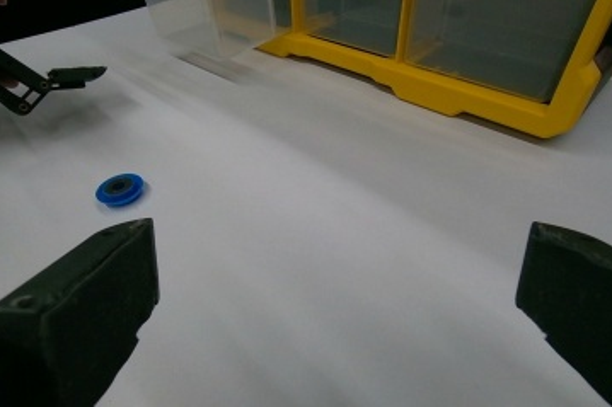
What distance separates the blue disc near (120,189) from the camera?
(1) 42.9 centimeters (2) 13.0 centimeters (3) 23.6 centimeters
3
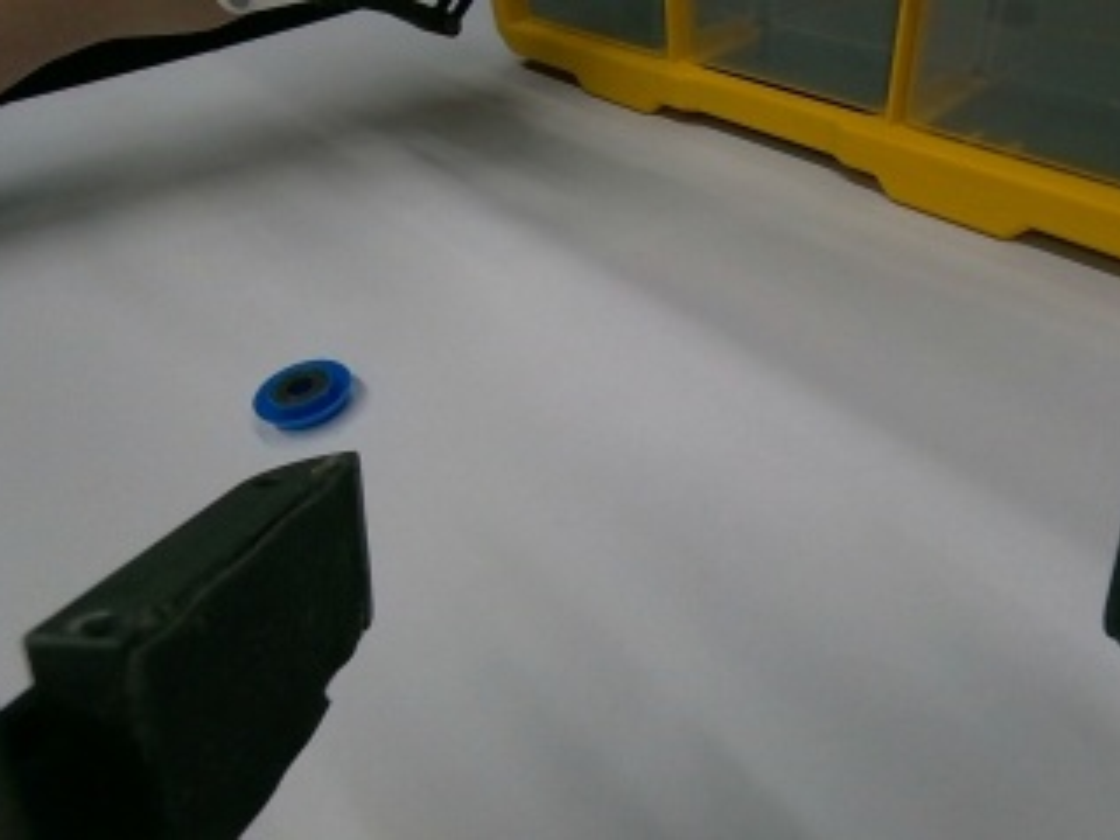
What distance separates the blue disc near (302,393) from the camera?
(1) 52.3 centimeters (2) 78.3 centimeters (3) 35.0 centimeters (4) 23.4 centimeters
4
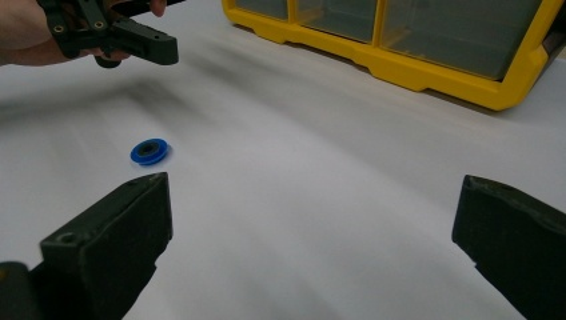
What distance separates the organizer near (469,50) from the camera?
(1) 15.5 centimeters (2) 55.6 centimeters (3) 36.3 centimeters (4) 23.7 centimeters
4
